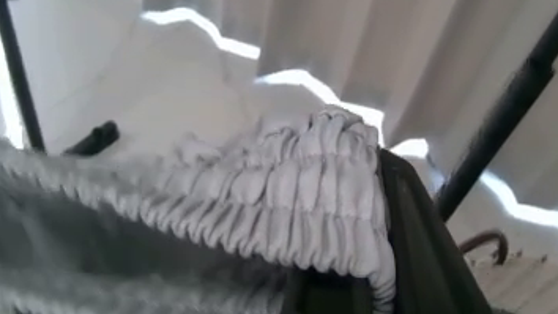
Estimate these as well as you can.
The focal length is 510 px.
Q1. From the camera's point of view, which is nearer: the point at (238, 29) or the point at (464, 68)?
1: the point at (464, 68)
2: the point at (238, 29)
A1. 1

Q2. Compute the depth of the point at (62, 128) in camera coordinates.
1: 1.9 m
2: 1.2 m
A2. 2

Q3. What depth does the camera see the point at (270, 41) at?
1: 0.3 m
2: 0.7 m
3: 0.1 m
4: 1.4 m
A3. 4

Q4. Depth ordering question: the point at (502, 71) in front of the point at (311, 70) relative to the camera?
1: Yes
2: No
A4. 1

